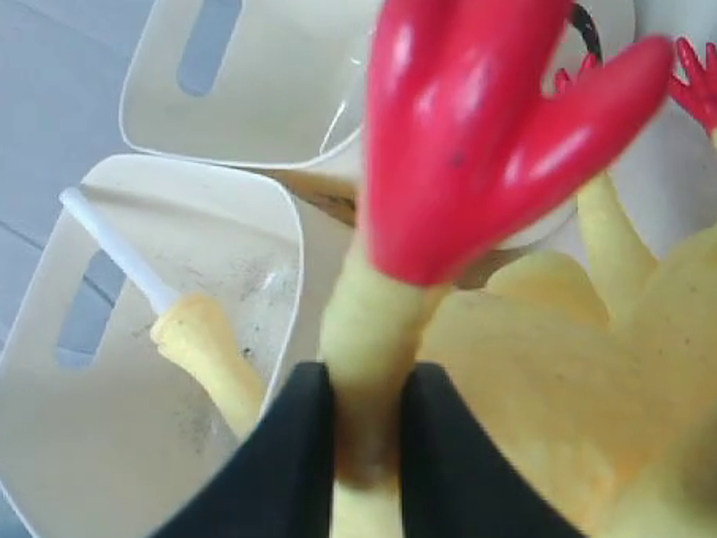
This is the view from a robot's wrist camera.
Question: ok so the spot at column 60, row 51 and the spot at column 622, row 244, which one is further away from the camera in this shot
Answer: The spot at column 60, row 51

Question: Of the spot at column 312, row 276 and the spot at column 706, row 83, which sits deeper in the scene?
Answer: The spot at column 706, row 83

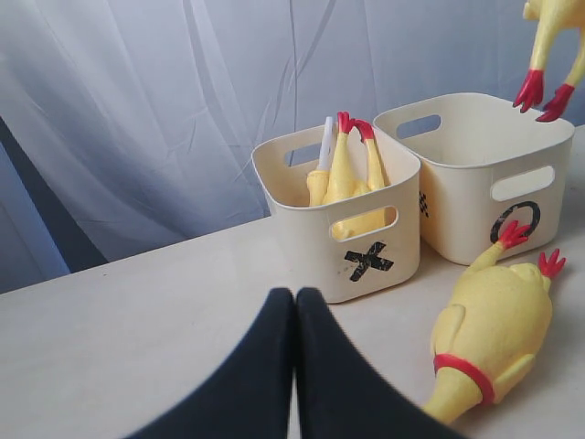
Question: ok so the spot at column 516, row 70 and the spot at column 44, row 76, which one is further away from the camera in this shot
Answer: The spot at column 516, row 70

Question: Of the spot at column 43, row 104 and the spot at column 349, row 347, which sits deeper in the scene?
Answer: The spot at column 43, row 104

